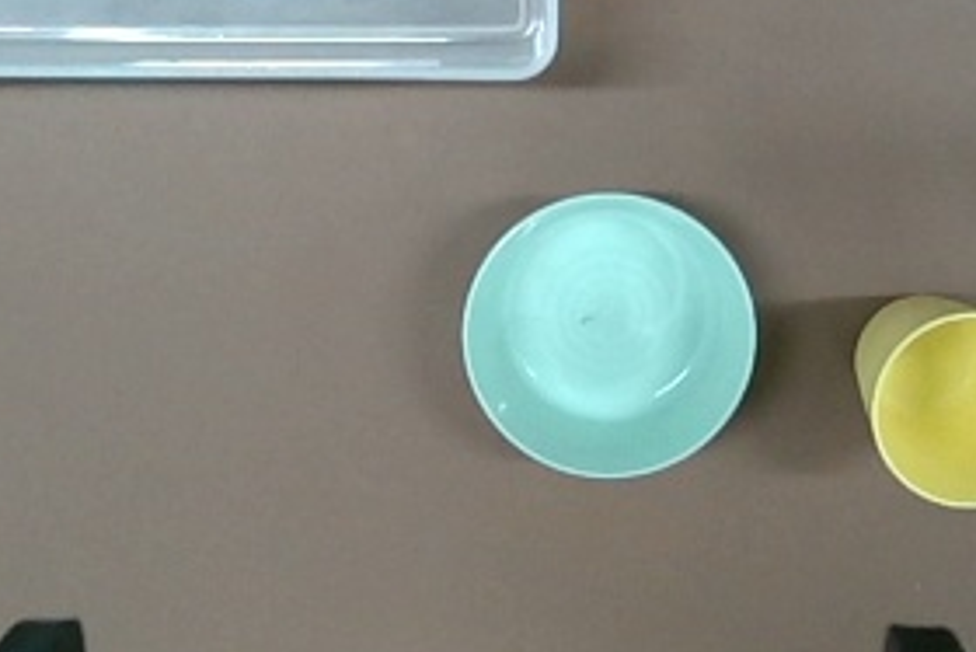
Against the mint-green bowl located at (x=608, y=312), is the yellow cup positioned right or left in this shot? Right
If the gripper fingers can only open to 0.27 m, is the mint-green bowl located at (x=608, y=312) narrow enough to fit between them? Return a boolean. True
